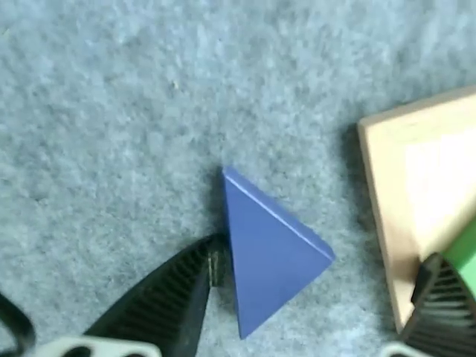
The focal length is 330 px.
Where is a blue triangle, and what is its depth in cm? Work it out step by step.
Position in the image: (267, 250)
Edges: (231, 252), (325, 242)
Apparent span = √((325 − 231)² + (252 − 242)²) = 95 px
True span ≈ 3.1 cm
Distance = focal length × true span / apparent span = 330 × 3.1 / 95 = 10.8 cm
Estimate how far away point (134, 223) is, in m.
0.113
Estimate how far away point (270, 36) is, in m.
0.090
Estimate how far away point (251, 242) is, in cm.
10.5
